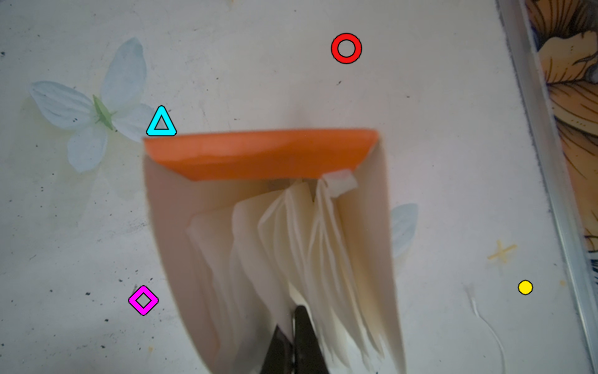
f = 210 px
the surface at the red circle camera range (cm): 17
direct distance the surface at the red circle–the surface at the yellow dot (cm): 24
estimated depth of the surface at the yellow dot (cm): 17
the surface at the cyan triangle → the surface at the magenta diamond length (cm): 15
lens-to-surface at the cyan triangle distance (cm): 18
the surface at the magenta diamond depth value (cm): 18
